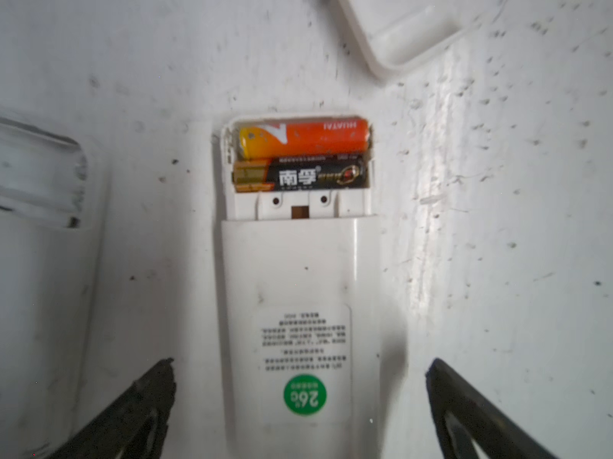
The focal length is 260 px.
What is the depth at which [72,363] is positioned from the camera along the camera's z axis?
0.332 feet

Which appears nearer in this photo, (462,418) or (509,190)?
(462,418)

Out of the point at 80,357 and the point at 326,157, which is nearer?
the point at 326,157

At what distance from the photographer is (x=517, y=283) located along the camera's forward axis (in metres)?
0.104

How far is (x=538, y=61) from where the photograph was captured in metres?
0.093

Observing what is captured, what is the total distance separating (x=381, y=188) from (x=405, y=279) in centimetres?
3.5

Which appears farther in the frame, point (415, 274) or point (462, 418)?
point (415, 274)

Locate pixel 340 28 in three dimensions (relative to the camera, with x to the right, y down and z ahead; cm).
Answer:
(1.2, -6.6, 8.9)

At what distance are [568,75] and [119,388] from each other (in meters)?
0.209

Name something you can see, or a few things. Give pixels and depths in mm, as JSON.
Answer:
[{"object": "remote control", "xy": [296, 310], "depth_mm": 87}, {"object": "black battery", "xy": [302, 177], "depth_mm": 84}, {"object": "glossy orange battery", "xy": [302, 137], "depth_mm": 83}]

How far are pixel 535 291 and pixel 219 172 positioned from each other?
13.1 cm

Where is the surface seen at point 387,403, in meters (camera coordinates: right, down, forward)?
(0.034, 0.069, 0.113)

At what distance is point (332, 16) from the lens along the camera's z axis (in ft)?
0.291

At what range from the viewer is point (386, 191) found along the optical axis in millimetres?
99

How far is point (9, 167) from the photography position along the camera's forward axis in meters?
0.089

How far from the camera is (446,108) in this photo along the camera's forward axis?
0.094m

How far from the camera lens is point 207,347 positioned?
0.108m

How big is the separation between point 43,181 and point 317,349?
11.3 cm
